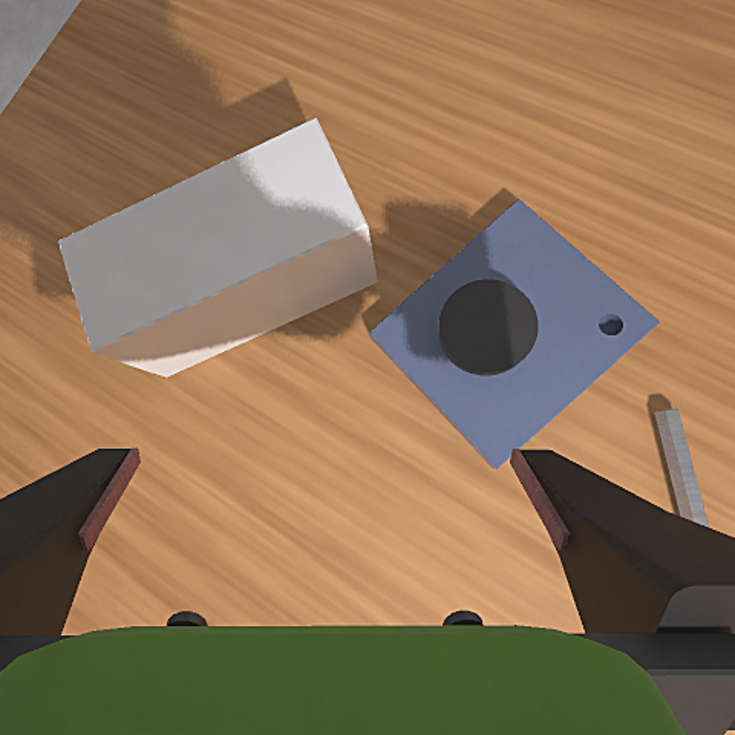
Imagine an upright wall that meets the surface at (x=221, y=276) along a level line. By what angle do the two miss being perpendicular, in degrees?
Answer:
~0°.
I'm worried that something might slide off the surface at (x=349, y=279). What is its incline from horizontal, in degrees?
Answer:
~90°.
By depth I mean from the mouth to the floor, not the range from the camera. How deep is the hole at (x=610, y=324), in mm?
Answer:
~6 mm.
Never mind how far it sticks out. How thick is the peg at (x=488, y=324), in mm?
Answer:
~33 mm.
